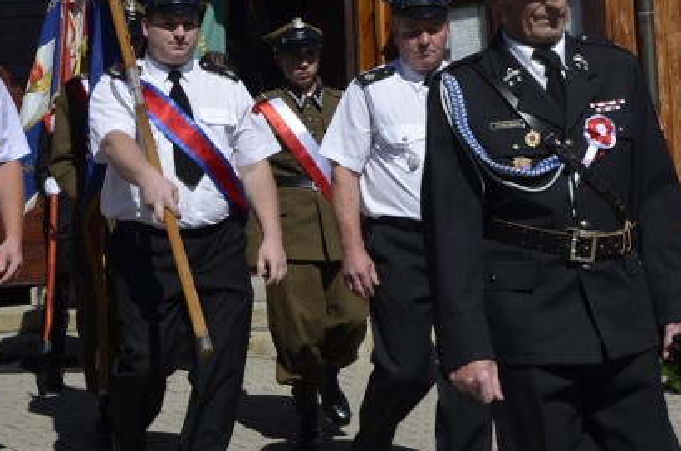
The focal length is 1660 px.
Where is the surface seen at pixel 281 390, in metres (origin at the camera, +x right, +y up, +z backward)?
(-0.36, -1.01, -10.26)

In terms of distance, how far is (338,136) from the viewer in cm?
704

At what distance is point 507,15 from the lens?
4741 mm

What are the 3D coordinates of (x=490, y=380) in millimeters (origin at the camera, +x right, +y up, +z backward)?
(397, -409, -4412)

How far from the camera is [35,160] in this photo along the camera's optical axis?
32.7 ft

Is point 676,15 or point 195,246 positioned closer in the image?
point 195,246

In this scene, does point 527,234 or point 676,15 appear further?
point 676,15

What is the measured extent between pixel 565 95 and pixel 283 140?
11.8 ft

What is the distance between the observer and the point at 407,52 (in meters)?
7.16

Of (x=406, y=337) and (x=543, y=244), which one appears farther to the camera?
(x=406, y=337)

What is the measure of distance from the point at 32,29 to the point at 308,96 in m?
6.31

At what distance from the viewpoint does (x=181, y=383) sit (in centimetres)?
1055

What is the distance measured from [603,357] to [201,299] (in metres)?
2.86

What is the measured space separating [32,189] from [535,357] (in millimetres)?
6208

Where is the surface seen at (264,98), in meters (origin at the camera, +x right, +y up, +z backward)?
(-0.37, 0.62, -8.10)

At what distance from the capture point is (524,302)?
14.8 feet

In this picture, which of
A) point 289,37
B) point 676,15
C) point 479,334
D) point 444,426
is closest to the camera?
point 479,334

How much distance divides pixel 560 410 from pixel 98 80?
350 centimetres

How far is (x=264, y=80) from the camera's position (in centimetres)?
1512

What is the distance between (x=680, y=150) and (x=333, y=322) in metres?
4.98

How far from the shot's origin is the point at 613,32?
1214 cm

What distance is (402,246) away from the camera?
6.98 m

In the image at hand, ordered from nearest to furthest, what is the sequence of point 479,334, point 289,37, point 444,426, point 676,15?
1. point 479,334
2. point 444,426
3. point 289,37
4. point 676,15
